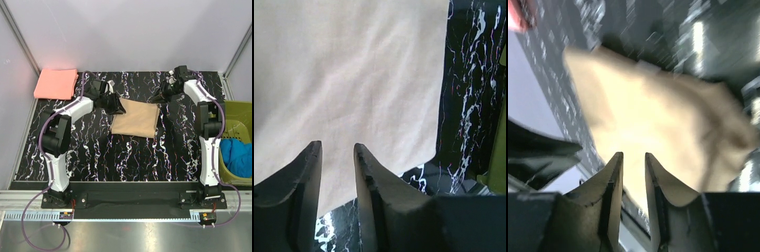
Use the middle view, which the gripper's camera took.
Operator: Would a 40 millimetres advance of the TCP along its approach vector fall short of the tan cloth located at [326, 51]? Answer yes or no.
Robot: yes
